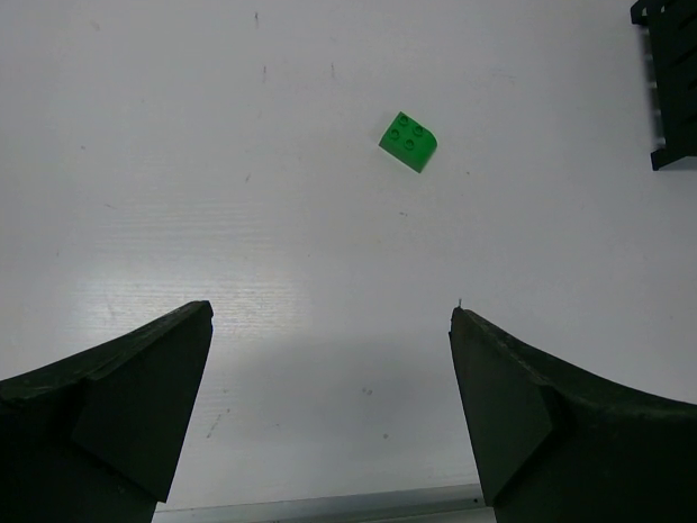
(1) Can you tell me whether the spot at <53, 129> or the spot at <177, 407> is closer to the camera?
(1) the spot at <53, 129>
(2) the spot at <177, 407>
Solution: 2
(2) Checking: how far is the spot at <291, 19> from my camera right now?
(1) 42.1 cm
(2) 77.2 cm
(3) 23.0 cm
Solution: 1
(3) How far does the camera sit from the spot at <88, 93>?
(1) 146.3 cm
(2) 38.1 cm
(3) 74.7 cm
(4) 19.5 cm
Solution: 2
